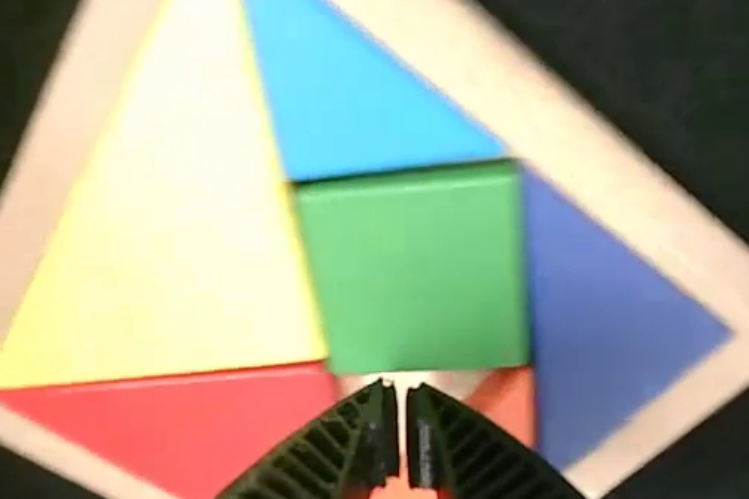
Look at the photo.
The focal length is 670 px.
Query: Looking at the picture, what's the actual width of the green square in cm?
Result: 3.7 cm
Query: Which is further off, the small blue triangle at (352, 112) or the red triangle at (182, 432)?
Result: the red triangle
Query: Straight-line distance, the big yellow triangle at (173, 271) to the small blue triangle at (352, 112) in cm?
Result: 4.5 cm
